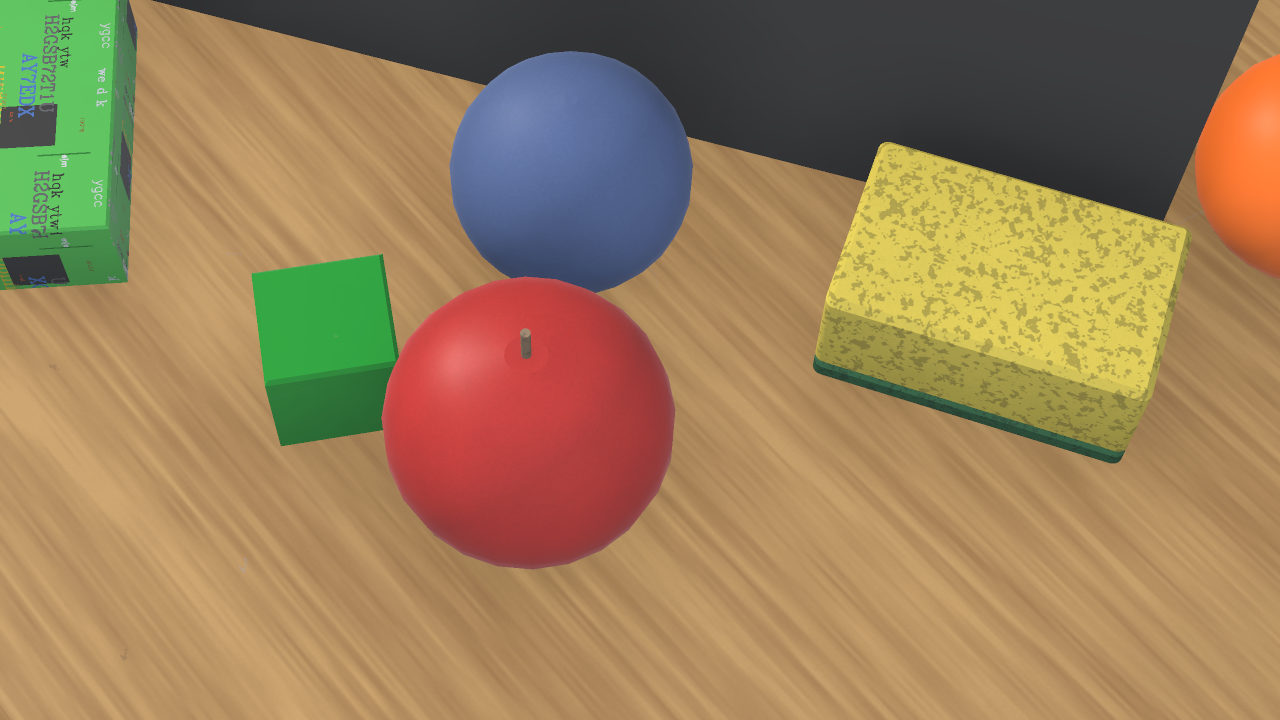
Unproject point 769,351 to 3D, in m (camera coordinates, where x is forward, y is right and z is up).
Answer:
(0.584, 0.036, 0.002)

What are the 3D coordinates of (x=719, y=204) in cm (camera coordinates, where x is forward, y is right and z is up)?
(60.9, 2.3, 4.5)

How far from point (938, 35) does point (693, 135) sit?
0.095m

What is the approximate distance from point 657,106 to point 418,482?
12.3cm

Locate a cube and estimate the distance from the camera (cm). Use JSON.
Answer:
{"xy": [326, 347], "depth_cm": 54.1}

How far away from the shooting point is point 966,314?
0.547 m

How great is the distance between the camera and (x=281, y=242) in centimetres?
59.8

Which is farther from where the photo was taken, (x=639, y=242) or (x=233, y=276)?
(x=233, y=276)

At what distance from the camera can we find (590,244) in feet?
1.794

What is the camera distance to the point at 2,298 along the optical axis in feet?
1.924

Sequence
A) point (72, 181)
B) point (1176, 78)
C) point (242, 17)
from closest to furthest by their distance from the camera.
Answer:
point (1176, 78) → point (72, 181) → point (242, 17)

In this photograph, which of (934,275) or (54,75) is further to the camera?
(54,75)

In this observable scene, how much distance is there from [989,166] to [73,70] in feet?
0.859

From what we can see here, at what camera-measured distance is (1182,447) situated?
572 mm

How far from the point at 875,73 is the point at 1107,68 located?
64 millimetres

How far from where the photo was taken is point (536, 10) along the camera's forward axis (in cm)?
59.1

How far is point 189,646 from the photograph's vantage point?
0.535 meters

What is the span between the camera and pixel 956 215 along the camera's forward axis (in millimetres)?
563

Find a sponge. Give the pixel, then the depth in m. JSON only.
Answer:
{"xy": [1002, 302], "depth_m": 0.549}
